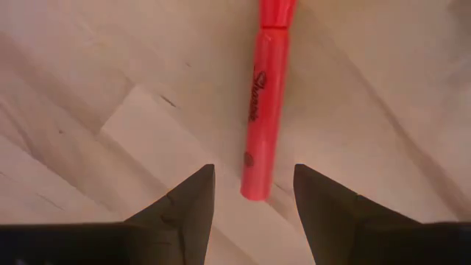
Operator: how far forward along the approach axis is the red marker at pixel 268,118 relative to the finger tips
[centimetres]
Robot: 2.4 centimetres
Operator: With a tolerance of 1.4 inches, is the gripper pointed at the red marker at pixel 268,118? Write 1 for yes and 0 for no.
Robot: 1
